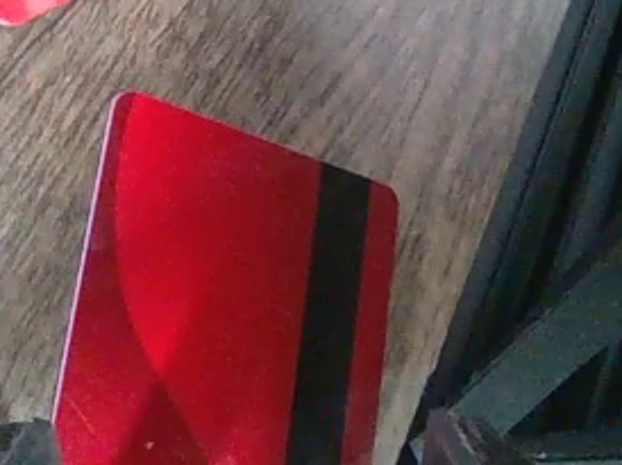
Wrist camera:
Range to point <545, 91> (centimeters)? 17.8
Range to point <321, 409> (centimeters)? 13.3
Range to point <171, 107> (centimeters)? 11.5
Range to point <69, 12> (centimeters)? 10.4
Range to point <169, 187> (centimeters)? 11.5
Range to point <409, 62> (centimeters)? 14.9
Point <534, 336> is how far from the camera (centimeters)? 16.0
